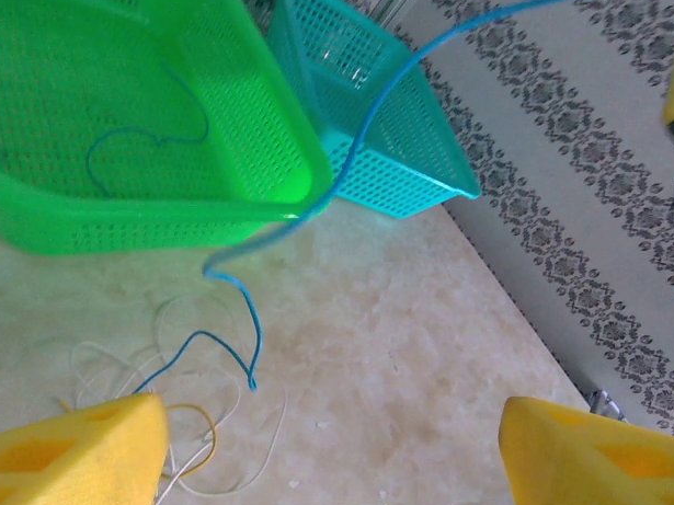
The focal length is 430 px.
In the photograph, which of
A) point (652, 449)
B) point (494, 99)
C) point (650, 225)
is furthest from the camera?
point (494, 99)

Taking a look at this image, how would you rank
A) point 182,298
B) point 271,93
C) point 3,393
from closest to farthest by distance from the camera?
point 3,393 → point 182,298 → point 271,93

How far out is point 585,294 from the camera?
673mm

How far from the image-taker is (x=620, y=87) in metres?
0.60

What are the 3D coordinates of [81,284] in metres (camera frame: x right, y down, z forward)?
(-0.174, 0.022, 0.289)

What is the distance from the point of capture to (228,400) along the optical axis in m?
0.30

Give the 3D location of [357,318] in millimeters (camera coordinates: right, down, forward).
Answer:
(21, 66, 436)

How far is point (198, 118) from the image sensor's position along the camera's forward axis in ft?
1.47

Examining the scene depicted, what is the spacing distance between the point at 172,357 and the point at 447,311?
0.35m

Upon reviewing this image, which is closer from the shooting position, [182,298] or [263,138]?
[182,298]

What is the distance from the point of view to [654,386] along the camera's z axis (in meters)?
0.64

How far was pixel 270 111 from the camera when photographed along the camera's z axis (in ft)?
1.32

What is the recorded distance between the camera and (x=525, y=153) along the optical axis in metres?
0.69

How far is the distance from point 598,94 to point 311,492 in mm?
638

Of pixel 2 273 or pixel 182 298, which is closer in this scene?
pixel 2 273

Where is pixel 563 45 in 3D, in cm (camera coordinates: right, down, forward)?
(33.1, -30.2, 63.2)

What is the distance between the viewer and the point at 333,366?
1.248ft

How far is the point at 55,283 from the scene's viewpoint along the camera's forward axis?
0.912ft

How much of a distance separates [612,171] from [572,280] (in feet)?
0.57

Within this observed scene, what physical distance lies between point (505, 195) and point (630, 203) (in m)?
0.17

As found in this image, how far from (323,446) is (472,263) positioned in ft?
1.36

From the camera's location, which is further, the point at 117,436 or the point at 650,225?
the point at 650,225

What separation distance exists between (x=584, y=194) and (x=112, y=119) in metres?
0.63
